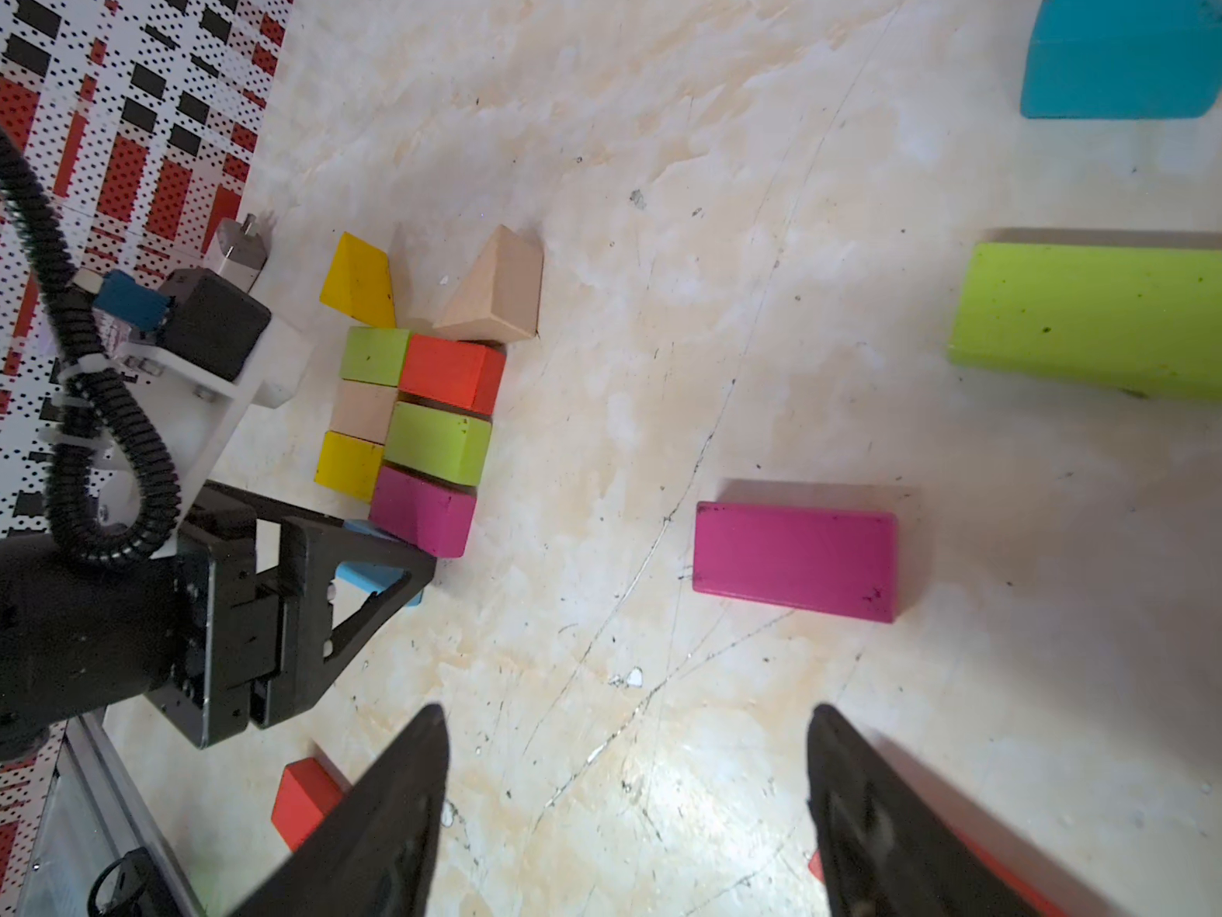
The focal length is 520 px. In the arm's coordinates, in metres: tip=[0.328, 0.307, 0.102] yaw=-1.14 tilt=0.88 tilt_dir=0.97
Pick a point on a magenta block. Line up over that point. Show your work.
Magenta block: at (808, 559)
Where the gripper would land: (768, 676)
Offset right in the image ≈ 0.019 m
Offset up in the image ≈ 0.033 m
Image right, in the arm's axes = (cos(yaw), sin(yaw)) = (cos(-1.14), sin(-1.14)) = (0.418, -0.909)
Image up, in the arm's axes = (-sin(yaw), cos(yaw)) = (0.909, 0.418)
Move = offset right * image right + offset up * image up = 0.019 * (0.418, -0.909) + 0.033 * (0.909, 0.418) = (0.038, -0.003) m
New position = tip + move = (0.328, 0.307) + (0.038, -0.003) = (0.366, 0.304) m
Distance to move = sqrt(0.038^2 + (-0.003)^2) = 0.038 m
Lined up before the move (within 0.02 m)? 0.038 >= 0.02, so no
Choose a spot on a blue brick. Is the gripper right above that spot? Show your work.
Blue brick: at (1134, 51)
Where the gripper would land: (768, 676)
Offset right in the image ≈ 0.108 m
Offset up in the image ≈ 0.143 m
Image right, in the arm's axes = (cos(yaw), sin(yaw)) = (cos(-1.14), sin(-1.14)) = (0.418, -0.909)
Image up, in the arm's axes = (-sin(yaw), cos(yaw)) = (0.909, 0.418)
Move = offset right * image right + offset up * image up = 0.108 * (0.418, -0.909) + 0.143 * (0.909, 0.418) = (0.175, -0.038) m
New position = tip + move = (0.328, 0.307) + (0.175, -0.038) = (0.503, 0.269) m
Distance to move = sqrt(0.175^2 + (-0.038)^2) = 0.179 m
Lined up (within 0.02 m)? 0.179 >= 0.02, so no
